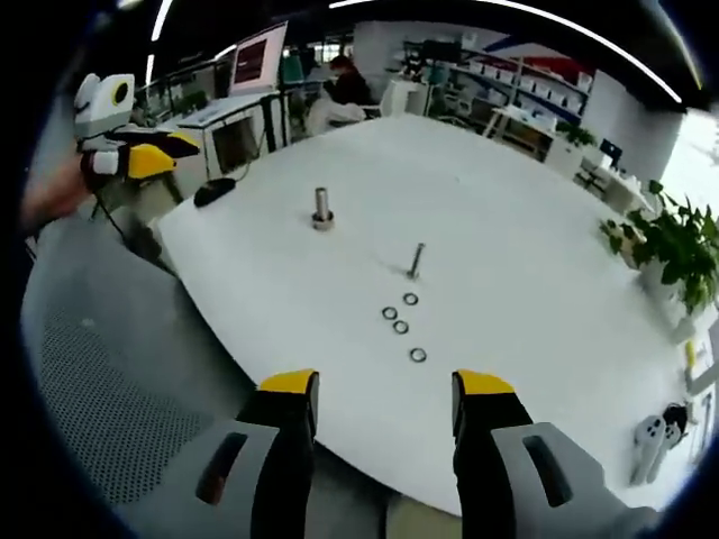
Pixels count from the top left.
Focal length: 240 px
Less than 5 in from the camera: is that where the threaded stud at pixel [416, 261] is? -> no
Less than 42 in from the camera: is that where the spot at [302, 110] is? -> no
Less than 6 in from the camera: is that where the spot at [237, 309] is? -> no
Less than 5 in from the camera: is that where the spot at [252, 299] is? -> no
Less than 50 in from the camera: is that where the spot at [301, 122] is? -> no
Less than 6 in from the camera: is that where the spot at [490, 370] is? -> no
